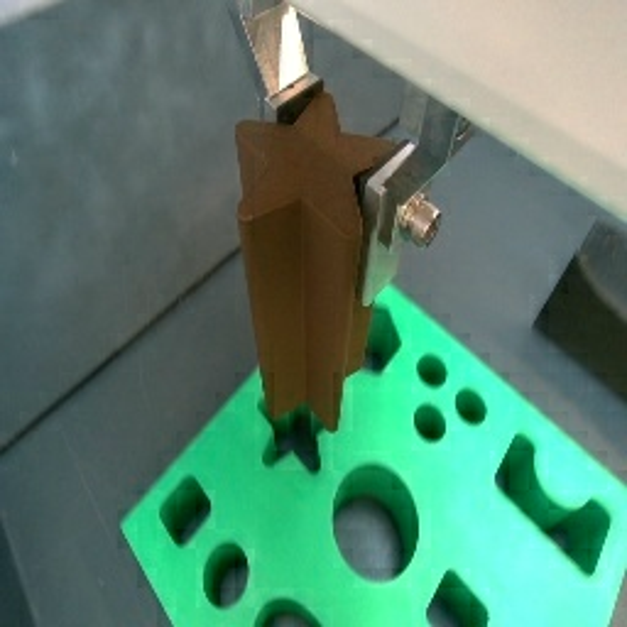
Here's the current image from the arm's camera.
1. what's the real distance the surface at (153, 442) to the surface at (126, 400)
41 mm
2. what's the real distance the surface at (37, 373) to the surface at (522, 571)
362 mm
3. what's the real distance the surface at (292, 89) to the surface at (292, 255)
44 mm
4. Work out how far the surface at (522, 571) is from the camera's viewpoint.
217 mm
